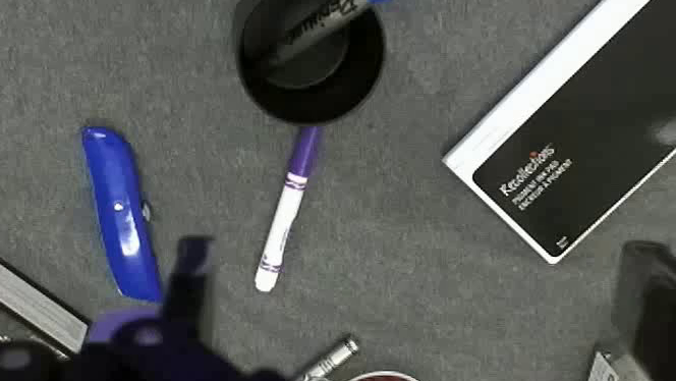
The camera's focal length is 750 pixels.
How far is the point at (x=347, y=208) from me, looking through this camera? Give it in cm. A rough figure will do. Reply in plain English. The point at (x=347, y=208) sits 56 cm from the camera.
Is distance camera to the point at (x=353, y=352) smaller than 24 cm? no
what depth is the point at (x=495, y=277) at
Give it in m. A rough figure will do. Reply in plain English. Along the camera's viewing axis, the point at (x=495, y=277) is 0.60 m out.
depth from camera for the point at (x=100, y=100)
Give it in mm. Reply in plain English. The distance between the lens and the point at (x=100, y=100) is 503 mm.
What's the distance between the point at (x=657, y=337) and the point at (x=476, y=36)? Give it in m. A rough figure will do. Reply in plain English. The distance of the point at (x=657, y=337) from the point at (x=476, y=36) is about 0.40 m.
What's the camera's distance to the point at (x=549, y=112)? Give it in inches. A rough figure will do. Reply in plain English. In this image, the depth of the point at (x=549, y=112) is roughly 21 in.
